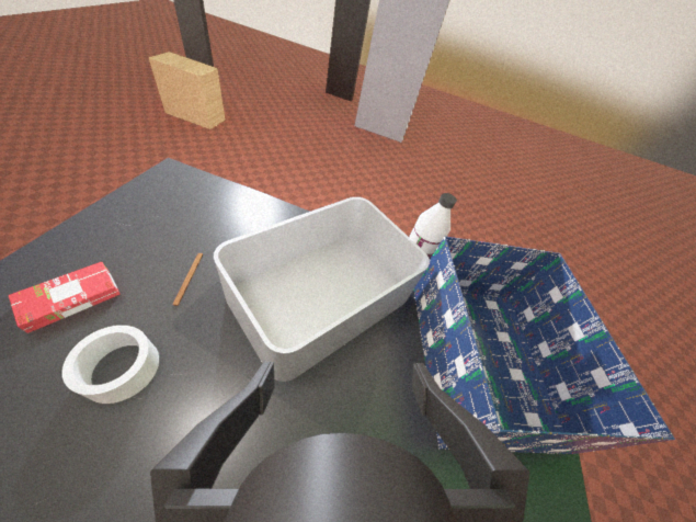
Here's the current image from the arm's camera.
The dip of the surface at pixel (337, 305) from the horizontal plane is 0°.
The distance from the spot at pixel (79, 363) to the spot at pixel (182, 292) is 17.0cm.
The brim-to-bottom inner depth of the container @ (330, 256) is 11.8cm.
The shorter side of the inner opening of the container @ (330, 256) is 21.2cm.
